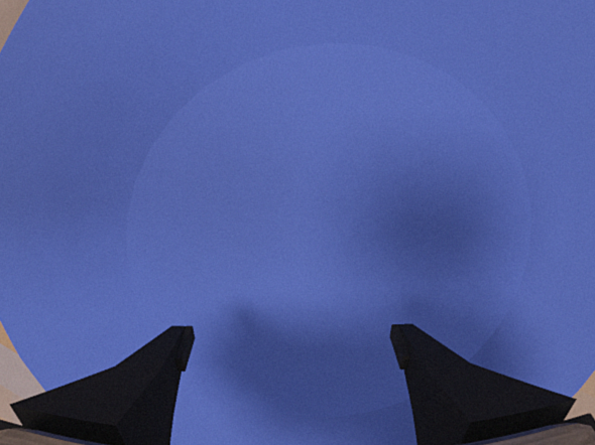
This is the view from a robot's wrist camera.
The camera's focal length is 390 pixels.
What's the horizontal offset of the spot at pixel 379,342 from the tool tip in this view?

right 3.5 centimetres

quick one: wrist camera frame, up or down for the fingers to point at the plate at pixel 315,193

up

What's the left/right, up/down, in/out move that gets the jaws onto the spot at pixel 274,61?

left 0.5 centimetres; up 6.8 centimetres; forward 3.8 centimetres

Looking at the wrist feed, should the fingers be moved up or down to point at the spot at pixel 379,342?

down

What 3D move, in the hand's own frame, puts the fingertips on the spot at pixel 229,86?

left 1.9 centimetres; up 6.1 centimetres; forward 3.8 centimetres

